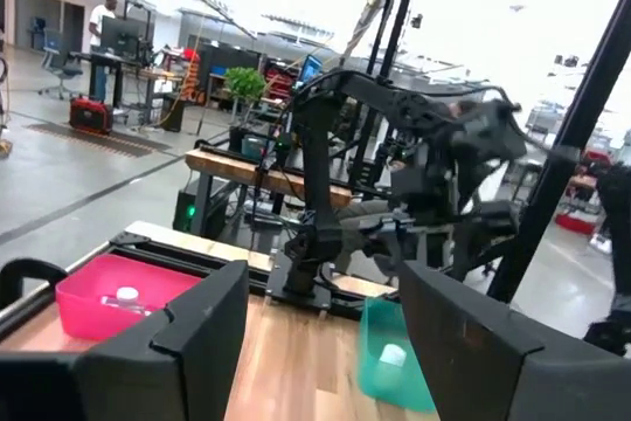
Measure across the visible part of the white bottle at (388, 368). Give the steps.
Real span ≈ 6.9 cm
Edges: (384, 392), (394, 344)
Span in the image = √((394 - 384)² + (392 - 344)²) = 49 px
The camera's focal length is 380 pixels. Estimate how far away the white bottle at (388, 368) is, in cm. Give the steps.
Depth = focal length · real span / span in the image = 380 · 6.9 / 49 = 53.5 cm
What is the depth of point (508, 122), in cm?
48.2
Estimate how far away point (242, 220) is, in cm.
298.0
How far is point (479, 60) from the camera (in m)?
4.234
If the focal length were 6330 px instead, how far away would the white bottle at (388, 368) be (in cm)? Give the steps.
Depth = focal length · real span / span in the image = 6330 · 6.9 / 49 = 891.4 cm
